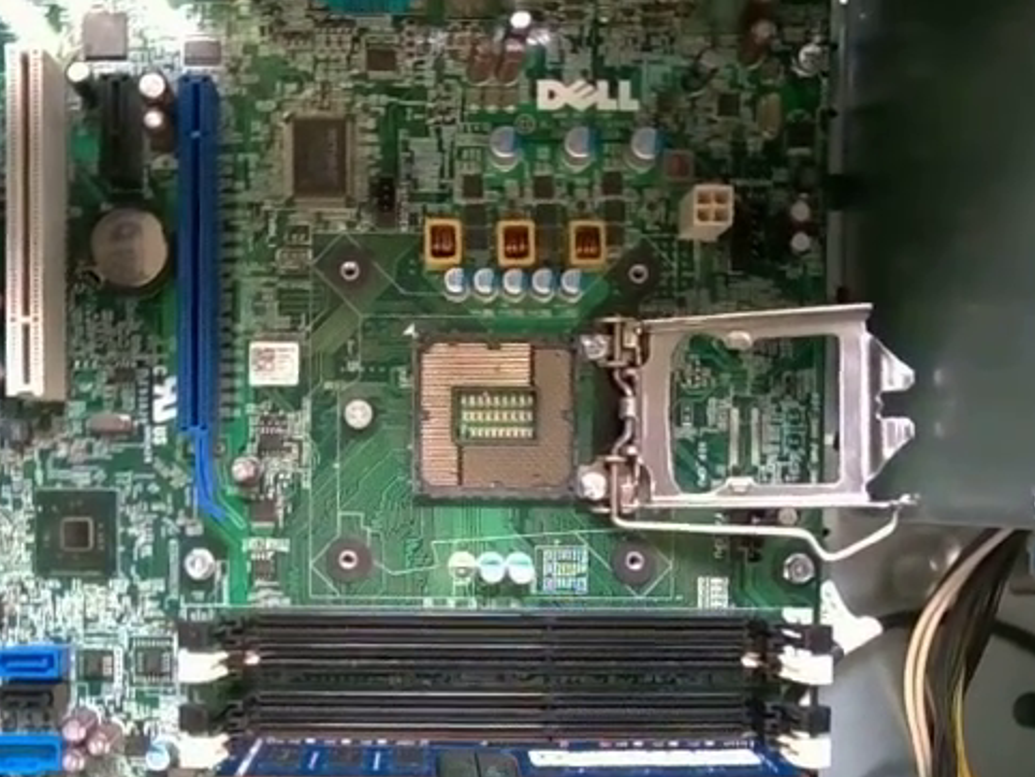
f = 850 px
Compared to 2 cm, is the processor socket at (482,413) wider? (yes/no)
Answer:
yes
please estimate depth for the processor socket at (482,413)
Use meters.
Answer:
roughly 0.221 m
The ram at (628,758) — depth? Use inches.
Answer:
roughly 7.9 in
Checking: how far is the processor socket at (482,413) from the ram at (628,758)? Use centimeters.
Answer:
roughly 9.3 cm
